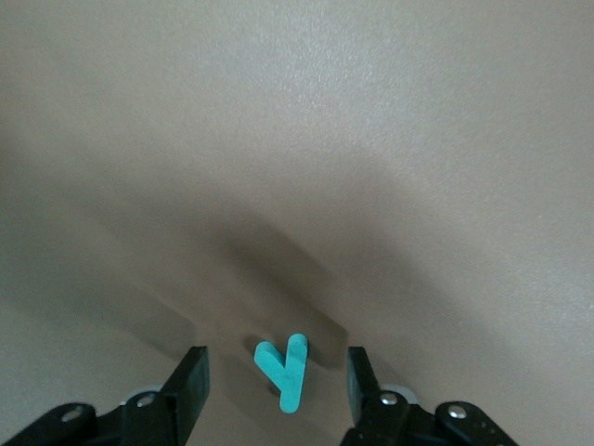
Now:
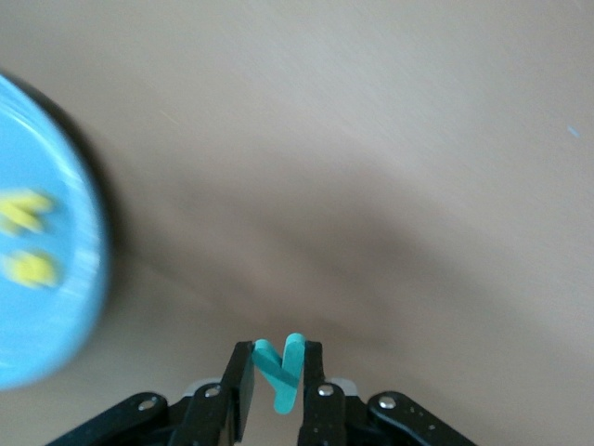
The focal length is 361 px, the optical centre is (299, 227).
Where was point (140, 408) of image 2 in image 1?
on the gripper
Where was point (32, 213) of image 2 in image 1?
out of view
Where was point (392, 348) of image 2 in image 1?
[277, 274]
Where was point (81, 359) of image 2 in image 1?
out of view
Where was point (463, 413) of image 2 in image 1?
hidden
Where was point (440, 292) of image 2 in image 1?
[345, 195]
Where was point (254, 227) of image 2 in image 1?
[92, 78]
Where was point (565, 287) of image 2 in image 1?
[506, 200]
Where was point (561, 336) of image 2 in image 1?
[495, 269]
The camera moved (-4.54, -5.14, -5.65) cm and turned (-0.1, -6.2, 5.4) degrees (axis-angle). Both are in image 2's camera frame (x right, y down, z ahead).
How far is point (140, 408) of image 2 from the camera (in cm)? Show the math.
Same point in image 1: it moves with the camera, so can't triangulate
Depth ≈ 10.6 cm
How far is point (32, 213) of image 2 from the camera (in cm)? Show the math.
Same point in image 1: out of view, so can't triangulate
Depth ≈ 20.8 cm
